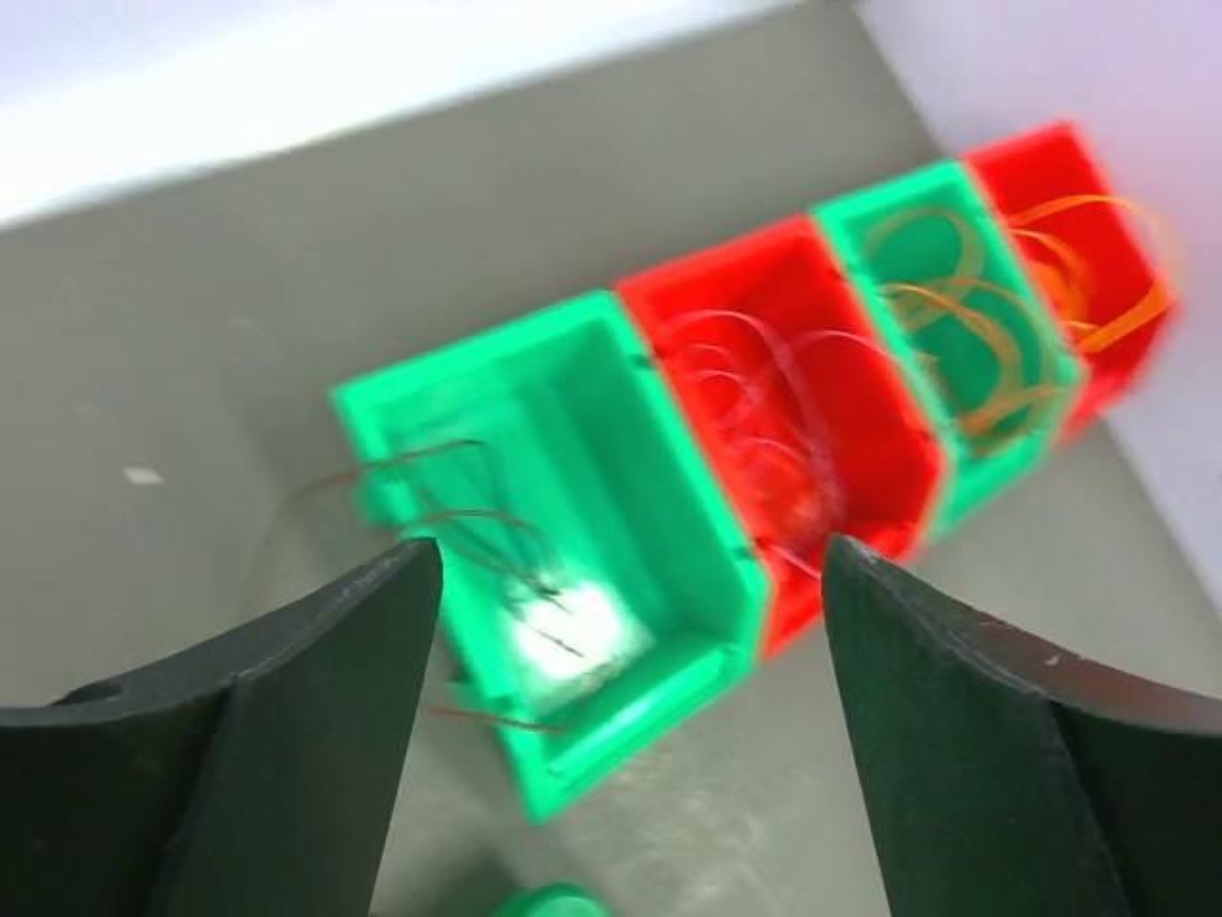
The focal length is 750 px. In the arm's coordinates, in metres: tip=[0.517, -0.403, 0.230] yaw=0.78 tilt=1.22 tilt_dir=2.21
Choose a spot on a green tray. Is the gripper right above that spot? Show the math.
Green tray: pixel (652, 625)
Going straight down, the gripper lands at: (496, 620)
Error right in the image ≈ 0.091 m
Error up in the image ≈ 0.010 m
Image right, in the arm's axes = (cos(yaw), sin(yaw)) = (cos(0.78), sin(0.78)) = (0.711, 0.703)
Image up, in the arm's axes = (-sin(yaw), cos(yaw)) = (-0.703, 0.711)
Move = error right · image right + error up · image up = 0.091 · (0.711, 0.703) + 0.010 · (-0.703, 0.711) = (0.058, 0.071) m
Goal = tip + move = (0.517, -0.403) + (0.058, 0.071) = (0.575, -0.332) m
Distance to move = √(0.058² + 0.071²) = 0.092 m
Lined up (within 0.02 m)? 0.092 ≥ 0.02, so no
